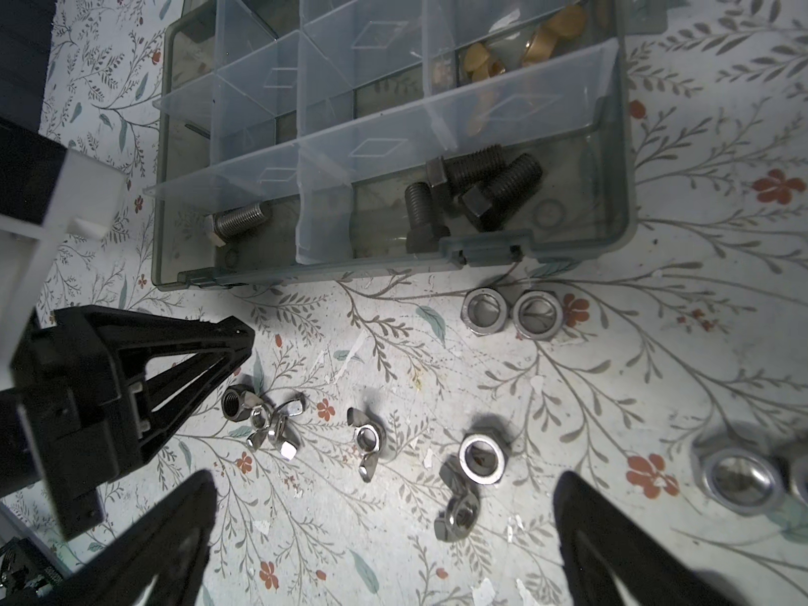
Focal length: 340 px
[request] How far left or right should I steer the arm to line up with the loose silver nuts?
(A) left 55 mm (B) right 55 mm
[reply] B
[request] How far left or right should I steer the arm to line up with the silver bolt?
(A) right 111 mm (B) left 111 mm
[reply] B
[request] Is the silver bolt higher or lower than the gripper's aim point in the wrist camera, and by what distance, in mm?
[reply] Up 19 mm
